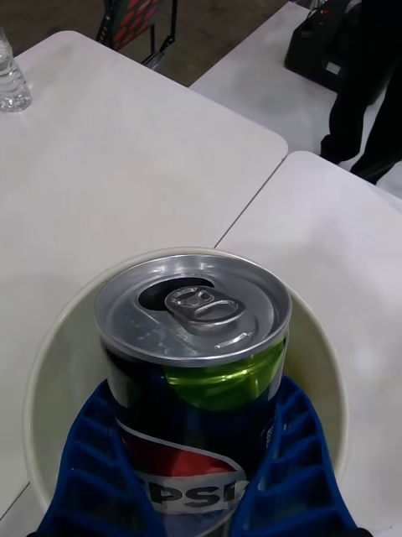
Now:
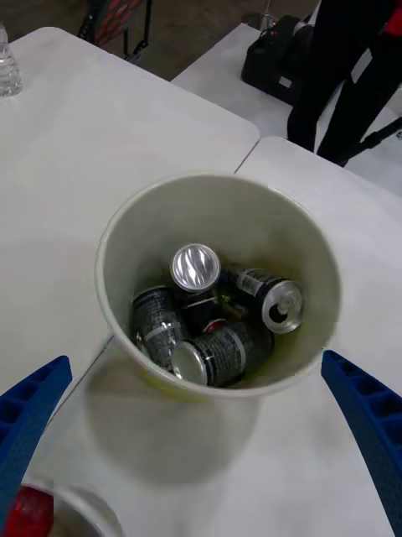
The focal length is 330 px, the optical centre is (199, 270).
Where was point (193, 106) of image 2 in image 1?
[212, 118]
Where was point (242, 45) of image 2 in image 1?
[287, 28]
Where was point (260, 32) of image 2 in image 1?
[308, 11]
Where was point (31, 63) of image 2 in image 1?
[43, 74]
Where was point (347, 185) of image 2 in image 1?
[388, 213]
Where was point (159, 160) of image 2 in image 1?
[169, 184]
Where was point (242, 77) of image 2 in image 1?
[285, 64]
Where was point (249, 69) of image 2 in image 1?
[293, 55]
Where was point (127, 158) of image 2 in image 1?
[134, 181]
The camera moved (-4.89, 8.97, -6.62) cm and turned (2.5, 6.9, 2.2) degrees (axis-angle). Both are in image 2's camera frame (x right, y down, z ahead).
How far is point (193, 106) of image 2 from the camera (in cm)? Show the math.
Match in image 1: (212, 118)
Lens distortion: small
Without the rotation = (212, 118) rotated by (-2.5, -6.9, -2.2) degrees = (167, 135)
Shift in y = 135 - 106 = 29 px
Pixels from centre = 135 - 270 = -135 px
Depth = (focal length * move down - pixels from centre * move ahead) / shift = (330 * 8.97 - (-135) * (-6.62)) / 29 = (2960.1 - 893.7) / 29 = 2066.4 / 29 = 71.3 cm
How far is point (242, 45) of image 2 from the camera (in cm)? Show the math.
Match in image 1: (287, 28)
Lens distortion: small
Without the rotation = (287, 28) rotated by (-2.5, -6.9, -2.2) degrees = (235, 52)
Shift in x = 235 - 242 = -7 px, too small to triangulate
Depth by eye: about 236.2 cm
